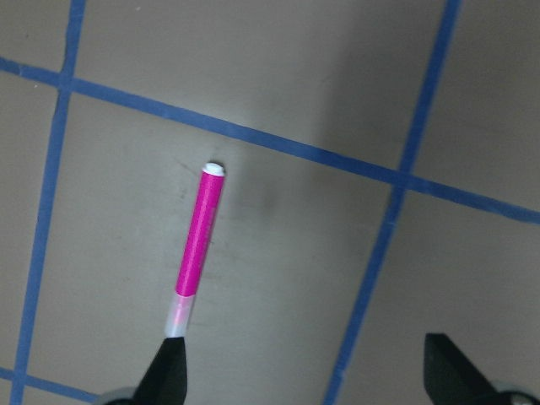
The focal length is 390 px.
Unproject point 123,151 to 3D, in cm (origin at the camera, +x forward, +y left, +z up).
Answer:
(27.9, 10.6, 3.7)

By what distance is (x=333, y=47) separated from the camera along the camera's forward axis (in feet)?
0.859

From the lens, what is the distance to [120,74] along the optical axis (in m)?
0.267

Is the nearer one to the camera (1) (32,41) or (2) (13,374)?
(1) (32,41)

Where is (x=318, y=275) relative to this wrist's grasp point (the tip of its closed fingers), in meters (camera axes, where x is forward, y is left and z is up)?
(0.135, -0.022, 0.004)

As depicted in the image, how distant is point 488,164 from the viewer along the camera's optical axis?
0.902ft

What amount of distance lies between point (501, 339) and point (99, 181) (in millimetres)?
327

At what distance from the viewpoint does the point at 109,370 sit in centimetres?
31.6

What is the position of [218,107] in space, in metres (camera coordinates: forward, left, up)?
(0.271, 0.037, 0.067)

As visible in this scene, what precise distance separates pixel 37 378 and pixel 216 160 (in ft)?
0.774

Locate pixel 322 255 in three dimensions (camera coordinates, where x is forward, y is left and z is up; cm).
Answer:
(29.2, -3.8, -3.8)

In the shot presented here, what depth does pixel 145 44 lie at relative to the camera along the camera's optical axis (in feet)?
0.861

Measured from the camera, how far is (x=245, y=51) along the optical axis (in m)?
0.263

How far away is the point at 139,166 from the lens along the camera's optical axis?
281 millimetres

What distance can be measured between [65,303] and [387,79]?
292 mm

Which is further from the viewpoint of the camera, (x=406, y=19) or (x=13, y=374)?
(x=13, y=374)

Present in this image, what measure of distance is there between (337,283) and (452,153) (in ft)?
0.410

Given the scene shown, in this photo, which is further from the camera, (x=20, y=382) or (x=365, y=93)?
(x=20, y=382)

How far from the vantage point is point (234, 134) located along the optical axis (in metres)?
0.273

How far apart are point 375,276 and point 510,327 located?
11.4 cm

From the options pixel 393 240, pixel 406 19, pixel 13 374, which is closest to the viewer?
pixel 406 19

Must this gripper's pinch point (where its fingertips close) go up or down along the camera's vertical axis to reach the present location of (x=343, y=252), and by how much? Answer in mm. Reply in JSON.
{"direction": "up", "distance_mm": 21}

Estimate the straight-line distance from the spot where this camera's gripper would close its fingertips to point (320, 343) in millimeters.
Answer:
158

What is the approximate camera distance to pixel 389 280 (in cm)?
29.5

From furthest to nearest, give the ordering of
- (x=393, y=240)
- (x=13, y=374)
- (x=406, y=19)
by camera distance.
(x=13, y=374) > (x=393, y=240) > (x=406, y=19)

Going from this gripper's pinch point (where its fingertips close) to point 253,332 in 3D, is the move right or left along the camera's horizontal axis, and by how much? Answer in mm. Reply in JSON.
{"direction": "left", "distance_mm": 27}

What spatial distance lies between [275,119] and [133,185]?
11.3 cm
